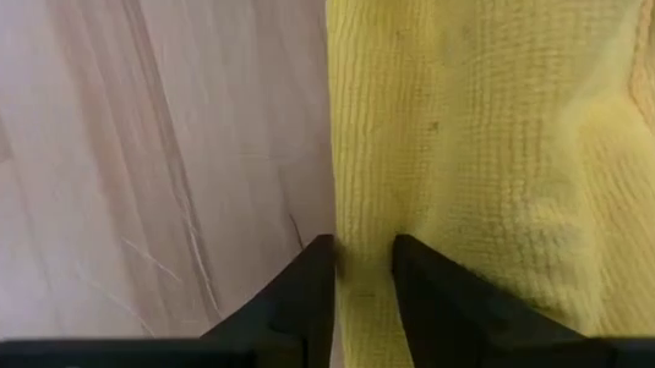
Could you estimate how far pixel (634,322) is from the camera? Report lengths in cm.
9.1
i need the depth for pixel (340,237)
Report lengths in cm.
10.0
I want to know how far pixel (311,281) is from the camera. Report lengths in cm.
7.6
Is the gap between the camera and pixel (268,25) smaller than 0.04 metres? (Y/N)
N
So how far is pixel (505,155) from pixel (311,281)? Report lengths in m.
0.047
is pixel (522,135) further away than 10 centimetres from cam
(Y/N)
N
